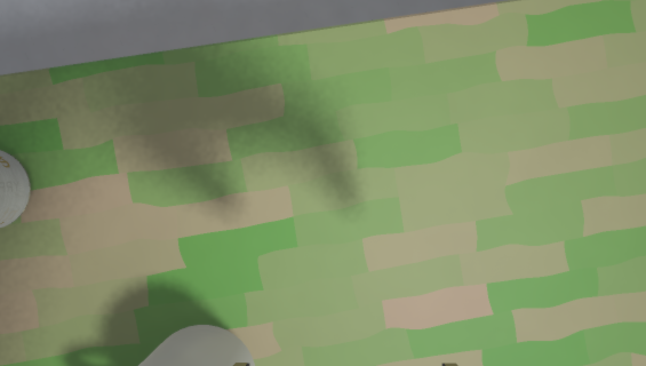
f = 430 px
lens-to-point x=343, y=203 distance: 11.7 inches
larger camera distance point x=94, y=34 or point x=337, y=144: point x=94, y=34
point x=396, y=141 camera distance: 11.5 inches
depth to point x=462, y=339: 11.7 inches
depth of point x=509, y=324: 11.5 inches
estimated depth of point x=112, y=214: 12.2 inches
